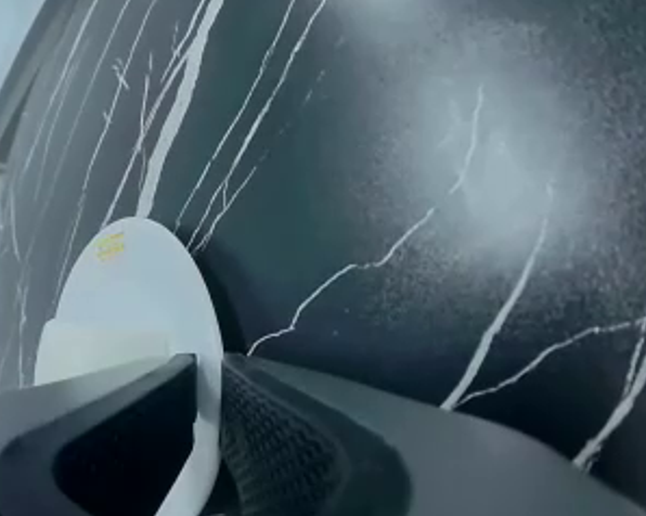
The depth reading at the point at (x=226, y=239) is 12.5 centimetres.
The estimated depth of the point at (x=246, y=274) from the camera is 11.9 centimetres.
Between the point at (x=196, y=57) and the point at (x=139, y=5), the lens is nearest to the point at (x=196, y=57).
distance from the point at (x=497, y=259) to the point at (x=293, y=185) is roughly 6.6 centimetres
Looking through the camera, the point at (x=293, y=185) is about 11.3 centimetres away.
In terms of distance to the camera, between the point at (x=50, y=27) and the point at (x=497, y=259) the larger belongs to the point at (x=50, y=27).
